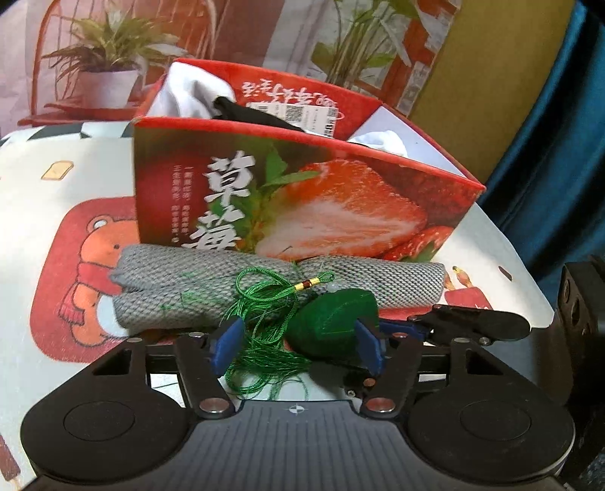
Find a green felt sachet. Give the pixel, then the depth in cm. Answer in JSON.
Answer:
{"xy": [333, 325], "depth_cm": 17.6}

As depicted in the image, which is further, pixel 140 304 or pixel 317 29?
pixel 317 29

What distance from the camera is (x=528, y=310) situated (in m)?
0.351

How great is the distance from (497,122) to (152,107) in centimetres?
78.1

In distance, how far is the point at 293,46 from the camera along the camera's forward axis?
1.540 feet

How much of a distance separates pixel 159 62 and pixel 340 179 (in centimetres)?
50.5

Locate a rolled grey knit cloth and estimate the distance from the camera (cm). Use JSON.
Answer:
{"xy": [189, 291], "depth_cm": 17.0}

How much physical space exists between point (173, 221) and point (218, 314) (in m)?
0.070

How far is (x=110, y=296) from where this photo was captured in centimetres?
18.3

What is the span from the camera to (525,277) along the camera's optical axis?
0.422 m

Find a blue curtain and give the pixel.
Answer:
(548, 151)

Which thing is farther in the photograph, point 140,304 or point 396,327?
point 396,327

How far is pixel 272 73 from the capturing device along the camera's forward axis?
1.014ft

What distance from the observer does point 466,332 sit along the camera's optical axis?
0.172 m

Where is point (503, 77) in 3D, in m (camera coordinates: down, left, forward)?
(-0.455, -0.528, 0.471)

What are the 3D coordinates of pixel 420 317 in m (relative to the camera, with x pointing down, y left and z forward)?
(0.050, -0.099, 0.210)

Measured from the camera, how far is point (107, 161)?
0.291 meters

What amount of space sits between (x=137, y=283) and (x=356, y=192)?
0.163 metres

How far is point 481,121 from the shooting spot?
570 mm

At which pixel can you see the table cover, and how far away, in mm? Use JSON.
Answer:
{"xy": [87, 264], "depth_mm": 192}

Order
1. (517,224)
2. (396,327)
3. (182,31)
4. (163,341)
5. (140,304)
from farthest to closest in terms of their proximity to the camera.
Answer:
(517,224)
(182,31)
(396,327)
(163,341)
(140,304)

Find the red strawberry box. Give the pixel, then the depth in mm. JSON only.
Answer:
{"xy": [303, 212], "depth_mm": 202}

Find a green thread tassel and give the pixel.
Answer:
[265, 332]
